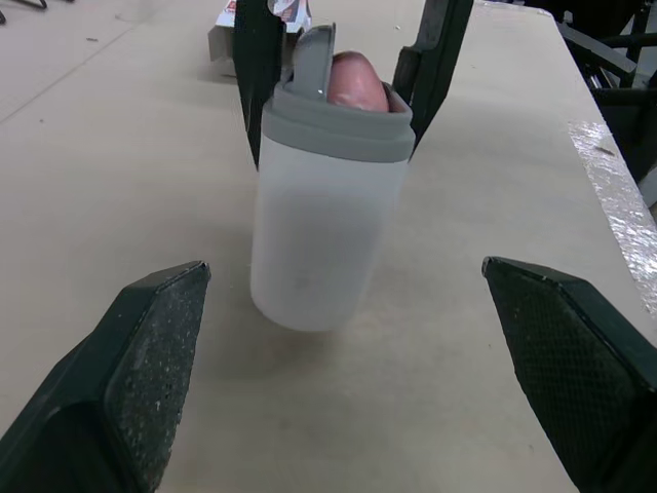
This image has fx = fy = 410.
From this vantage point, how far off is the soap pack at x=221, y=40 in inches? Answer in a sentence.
The distance between the lens and the soap pack at x=221, y=40 is 11.1 inches.
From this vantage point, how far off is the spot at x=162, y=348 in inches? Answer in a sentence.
The distance between the lens and the spot at x=162, y=348 is 2.8 inches.
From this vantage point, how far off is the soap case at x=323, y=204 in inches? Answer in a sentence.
The distance between the lens and the soap case at x=323, y=204 is 4.6 inches.
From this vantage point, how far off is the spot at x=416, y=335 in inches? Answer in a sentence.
The distance between the lens and the spot at x=416, y=335 is 6.6 inches.
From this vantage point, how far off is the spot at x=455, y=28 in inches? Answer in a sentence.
The distance between the lens and the spot at x=455, y=28 is 5.1 inches.
